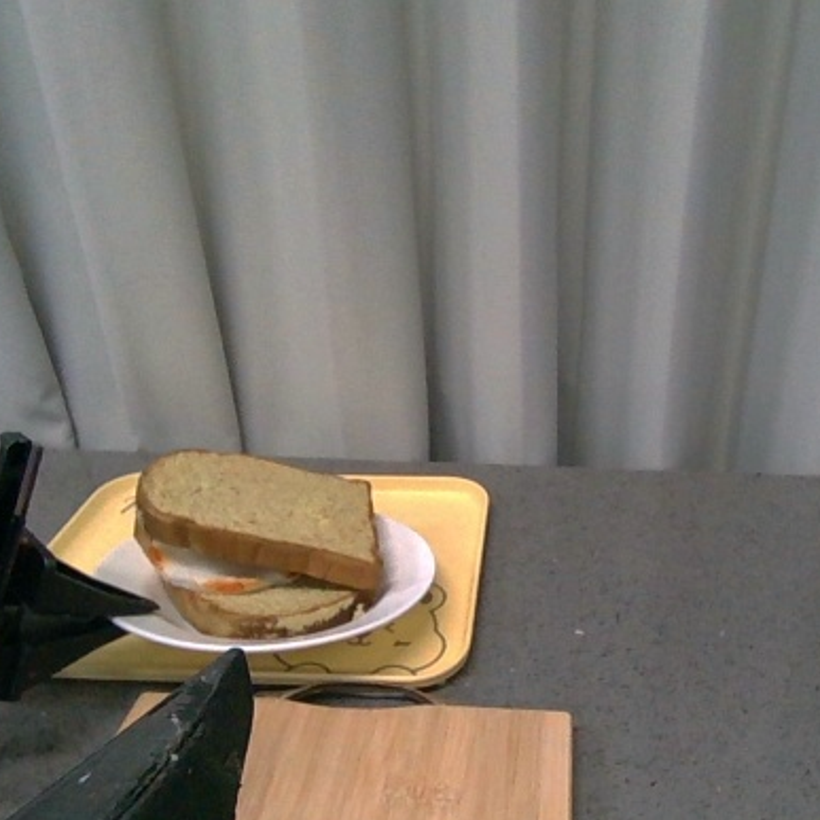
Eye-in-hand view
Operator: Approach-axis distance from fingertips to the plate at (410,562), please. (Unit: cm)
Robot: 36.3
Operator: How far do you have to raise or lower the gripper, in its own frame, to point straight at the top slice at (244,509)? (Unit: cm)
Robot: down by 19.6
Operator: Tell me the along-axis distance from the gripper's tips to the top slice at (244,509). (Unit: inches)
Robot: 13.8
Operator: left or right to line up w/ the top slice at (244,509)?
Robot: left
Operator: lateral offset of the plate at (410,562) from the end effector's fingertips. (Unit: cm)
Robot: left by 7.4
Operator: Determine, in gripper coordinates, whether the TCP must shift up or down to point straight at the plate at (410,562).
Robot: down
